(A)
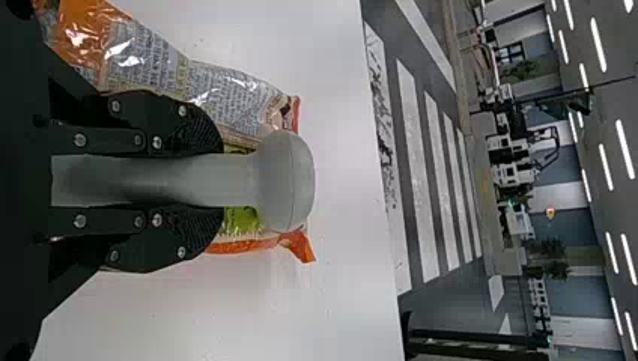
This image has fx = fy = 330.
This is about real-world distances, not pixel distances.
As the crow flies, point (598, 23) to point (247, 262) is 31.0 feet.
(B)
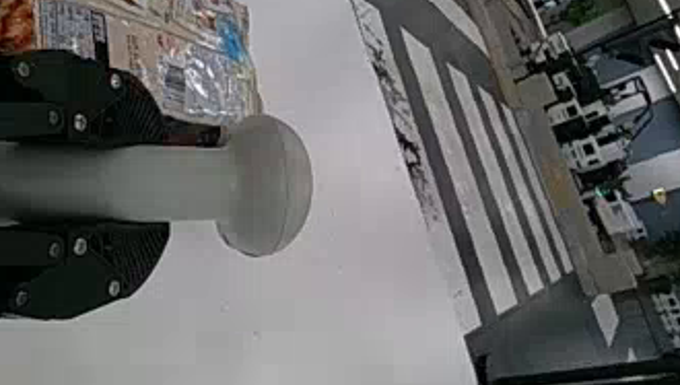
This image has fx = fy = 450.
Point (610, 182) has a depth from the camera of 29.6 feet.
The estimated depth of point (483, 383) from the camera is 8.0 feet.
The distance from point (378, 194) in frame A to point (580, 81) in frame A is 38.9 feet.
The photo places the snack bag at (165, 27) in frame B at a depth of 0.9 feet.
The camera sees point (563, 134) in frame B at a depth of 28.6 feet.
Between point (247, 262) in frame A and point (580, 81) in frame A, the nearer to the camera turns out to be point (247, 262) in frame A.
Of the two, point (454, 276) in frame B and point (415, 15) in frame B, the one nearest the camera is point (454, 276) in frame B.
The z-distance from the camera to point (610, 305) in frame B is 23.5 feet.
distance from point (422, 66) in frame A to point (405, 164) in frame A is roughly 6.2 feet
